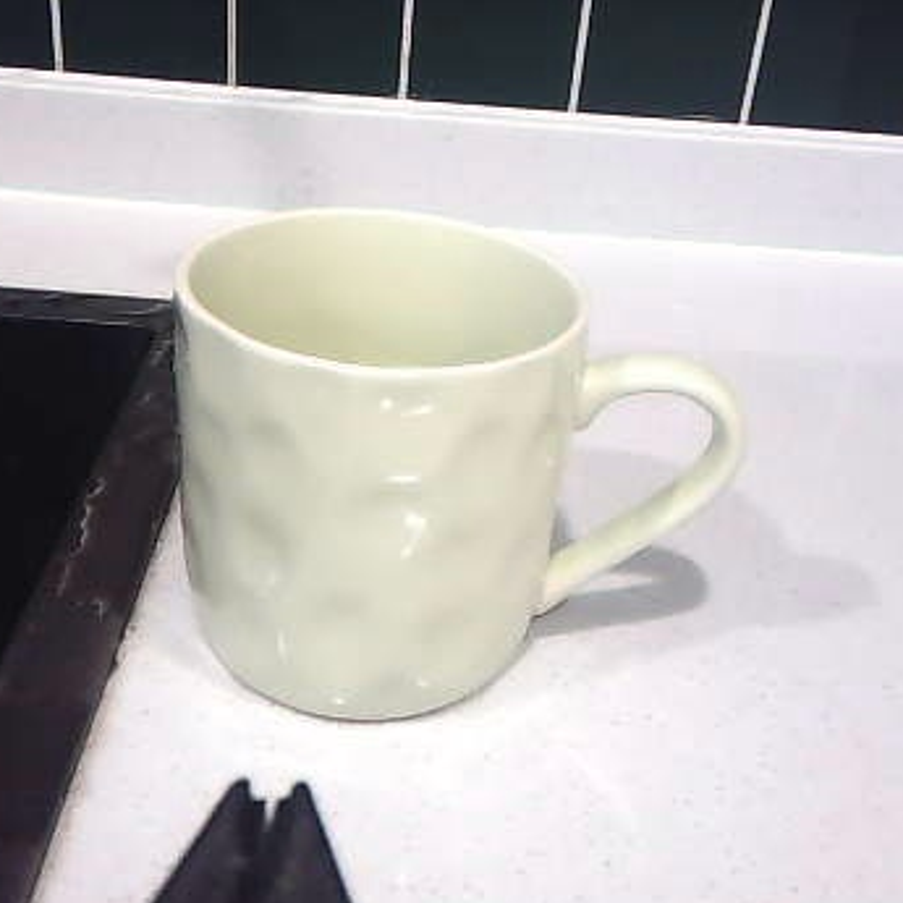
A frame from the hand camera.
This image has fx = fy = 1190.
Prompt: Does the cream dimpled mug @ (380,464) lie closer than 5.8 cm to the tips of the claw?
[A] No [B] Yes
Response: A

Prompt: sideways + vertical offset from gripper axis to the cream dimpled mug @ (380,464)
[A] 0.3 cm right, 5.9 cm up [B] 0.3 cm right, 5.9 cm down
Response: B

